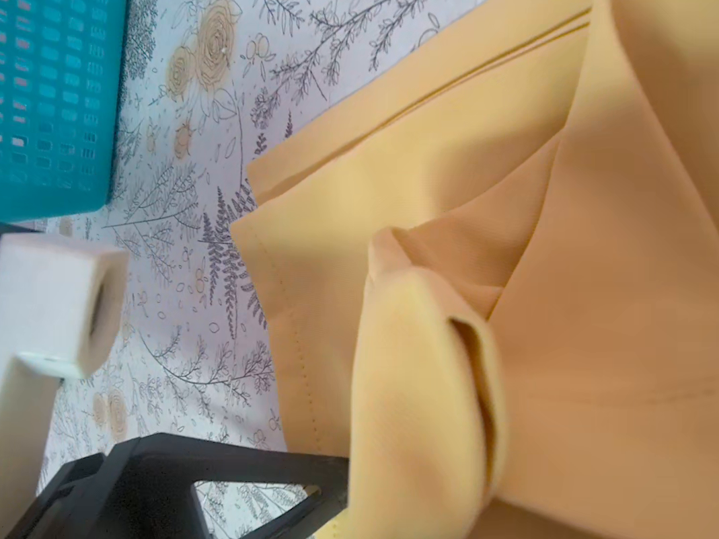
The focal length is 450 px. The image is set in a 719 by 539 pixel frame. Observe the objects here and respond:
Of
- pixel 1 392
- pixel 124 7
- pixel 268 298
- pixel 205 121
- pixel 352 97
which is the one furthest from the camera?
pixel 124 7

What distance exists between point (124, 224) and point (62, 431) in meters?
0.24

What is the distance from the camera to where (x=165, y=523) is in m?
0.16

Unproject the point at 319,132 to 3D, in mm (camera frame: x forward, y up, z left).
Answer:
(191, 51, 15)

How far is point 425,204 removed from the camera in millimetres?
153

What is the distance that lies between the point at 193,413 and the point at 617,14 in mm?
271

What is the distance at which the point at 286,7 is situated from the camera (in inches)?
8.69

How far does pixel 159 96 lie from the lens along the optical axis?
0.31 meters

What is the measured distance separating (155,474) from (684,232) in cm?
17.2

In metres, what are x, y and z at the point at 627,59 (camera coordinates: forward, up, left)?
(0.097, 0.042, -0.058)

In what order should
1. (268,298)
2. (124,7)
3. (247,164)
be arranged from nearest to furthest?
(268,298), (247,164), (124,7)

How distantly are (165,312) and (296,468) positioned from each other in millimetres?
178

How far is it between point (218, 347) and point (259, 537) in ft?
0.36

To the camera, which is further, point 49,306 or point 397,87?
point 397,87

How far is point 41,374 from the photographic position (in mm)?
119

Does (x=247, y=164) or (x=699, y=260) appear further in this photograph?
(x=247, y=164)

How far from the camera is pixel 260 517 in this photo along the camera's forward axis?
0.23m

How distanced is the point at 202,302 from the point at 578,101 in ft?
0.73

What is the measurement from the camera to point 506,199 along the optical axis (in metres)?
0.12

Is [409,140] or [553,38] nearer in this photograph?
[553,38]

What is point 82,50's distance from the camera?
0.33 m

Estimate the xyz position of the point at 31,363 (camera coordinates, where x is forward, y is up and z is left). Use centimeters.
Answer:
(11.1, -2.1, 7.7)

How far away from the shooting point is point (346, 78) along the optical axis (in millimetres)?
191
